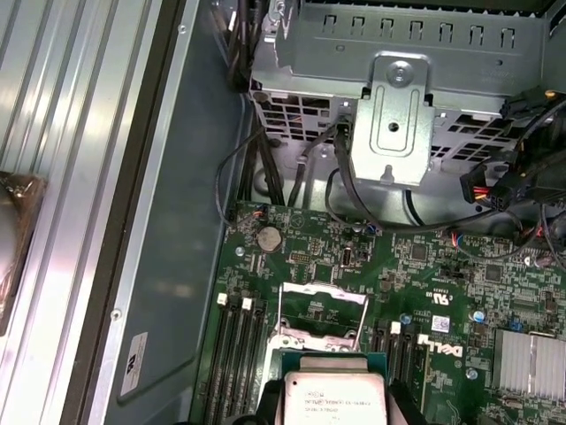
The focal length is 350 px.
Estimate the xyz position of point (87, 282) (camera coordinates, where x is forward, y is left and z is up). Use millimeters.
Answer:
(326, 182, -61)

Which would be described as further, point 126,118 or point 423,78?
point 126,118

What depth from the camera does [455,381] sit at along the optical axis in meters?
0.273

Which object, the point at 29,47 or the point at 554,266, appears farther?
the point at 29,47

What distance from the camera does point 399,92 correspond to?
0.216 m

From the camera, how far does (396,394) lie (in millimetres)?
135

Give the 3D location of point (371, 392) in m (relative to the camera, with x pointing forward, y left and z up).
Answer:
(0.144, -0.037, -0.072)

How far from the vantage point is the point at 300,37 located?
22.5 centimetres

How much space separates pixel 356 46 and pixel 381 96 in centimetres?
3.7

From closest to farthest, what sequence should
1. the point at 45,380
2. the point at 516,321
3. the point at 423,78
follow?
the point at 423,78 → the point at 516,321 → the point at 45,380

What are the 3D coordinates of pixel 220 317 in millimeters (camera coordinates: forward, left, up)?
(288, 50, -82)

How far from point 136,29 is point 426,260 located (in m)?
0.348

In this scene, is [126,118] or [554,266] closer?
[554,266]

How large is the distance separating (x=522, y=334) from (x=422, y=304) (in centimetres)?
7.7

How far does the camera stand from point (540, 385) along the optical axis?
26.3 cm

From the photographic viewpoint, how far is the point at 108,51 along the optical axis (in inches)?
13.48

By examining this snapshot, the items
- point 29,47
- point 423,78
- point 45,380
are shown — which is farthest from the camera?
point 29,47

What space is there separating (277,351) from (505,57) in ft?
0.846

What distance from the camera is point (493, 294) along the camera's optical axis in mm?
280

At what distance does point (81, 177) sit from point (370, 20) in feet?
0.942

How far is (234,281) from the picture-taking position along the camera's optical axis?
29.2 centimetres

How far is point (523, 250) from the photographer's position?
0.279 m

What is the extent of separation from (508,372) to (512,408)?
27mm
